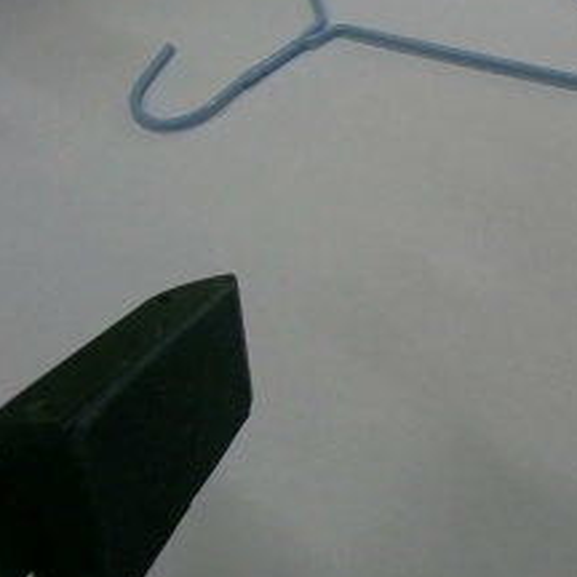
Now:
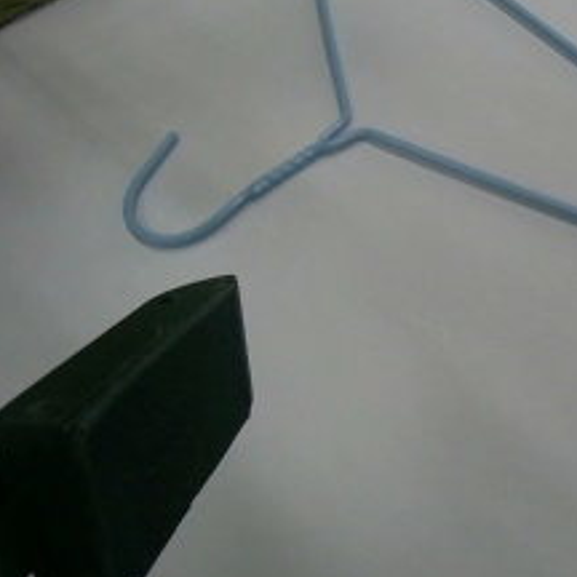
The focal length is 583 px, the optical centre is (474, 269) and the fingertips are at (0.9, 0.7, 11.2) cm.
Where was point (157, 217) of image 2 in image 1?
[161, 108]
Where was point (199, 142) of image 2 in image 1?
[193, 50]
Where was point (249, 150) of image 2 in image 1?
[238, 52]
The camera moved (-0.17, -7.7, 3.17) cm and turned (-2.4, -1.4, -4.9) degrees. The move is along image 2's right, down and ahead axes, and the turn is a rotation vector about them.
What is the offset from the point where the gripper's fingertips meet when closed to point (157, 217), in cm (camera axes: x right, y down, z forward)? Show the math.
Same point in image 1: (161, 108)
Lens distortion: small
With the camera's turn undone = (161, 108) rotated by (2.4, 1.4, 4.9) degrees = (191, 58)
Parallax in y = 58 - 217 = -159 px
Pixels from centre = 58 - 269 = -211 px
Depth = (focal length * move down - pixels from centre * move ahead) / parallax = (583 * (-7.7) - (-211) * 3.17) / (-159) = (-4489.1 - (-668.87)) / (-159) = -3820.23 / (-159) = 24.0 cm
Right of the camera ~ -13.2 cm
Down from the camera ~ -2.1 cm
From the fingertips = (right, down, depth) - fingertips = (-13.2, -2.1, 24.0) - (0.9, 0.7, 11.2) = (-14.1, -2.8, 12.8) cm
Between the fingers? no
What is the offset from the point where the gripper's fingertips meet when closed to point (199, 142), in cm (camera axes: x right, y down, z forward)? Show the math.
Same point in image 1: (193, 50)
Lens distortion: small
With the camera's turn undone = (193, 50) rotated by (2.4, 1.4, 4.9) degrees = (226, 1)
Parallax in y = 1 - 142 = -141 px
Pixels from centre = 1 - 269 = -268 px
Depth = (focal length * move down - pixels from centre * move ahead) / parallax = (583 * (-7.7) - (-268) * 3.17) / (-141) = (-4489.1 - (-849.56)) / (-141) = -3639.54 / (-141) = 25.8 cm
Right of the camera = (x - centre x) * depth / focal length = (199 - 474) * 25.8 / 583 = -12.2 cm
Down from the camera = (y - centre y) * depth / focal length = (142 - 269) * 25.8 / 583 = -5.6 cm
From the fingertips = (right, down, depth) - fingertips = (-12.2, -5.6, 25.8) - (0.9, 0.7, 11.2) = (-13.1, -6.3, 14.6) cm
Between the fingers? no
